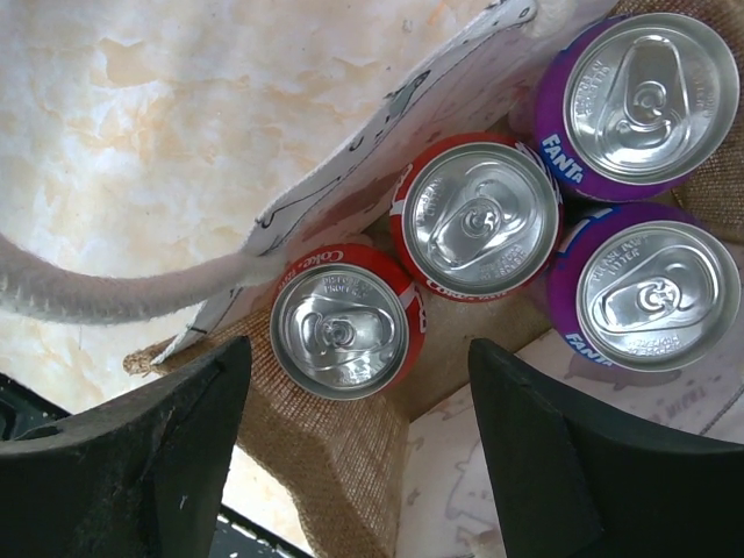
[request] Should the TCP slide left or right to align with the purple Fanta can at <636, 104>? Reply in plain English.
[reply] With respect to the fingers, the purple Fanta can at <636, 104> is located on the right.
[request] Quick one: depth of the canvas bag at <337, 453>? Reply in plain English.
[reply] From the lens, the canvas bag is about 7.1 inches away.
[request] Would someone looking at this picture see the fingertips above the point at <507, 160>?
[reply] No.
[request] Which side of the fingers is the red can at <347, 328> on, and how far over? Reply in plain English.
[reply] The side offset from the fingertips to the red can at <347, 328> works out to 0.2 inches to the left.
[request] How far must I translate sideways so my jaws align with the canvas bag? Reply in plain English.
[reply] The side offset from the fingertips to the canvas bag works out to 0.4 inches to the left.
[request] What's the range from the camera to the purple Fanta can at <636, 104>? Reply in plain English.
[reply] The distance from the camera to the purple Fanta can at <636, 104> is 5.8 inches.
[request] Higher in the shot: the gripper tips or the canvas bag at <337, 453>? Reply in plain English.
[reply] The gripper tips are higher in the shot.
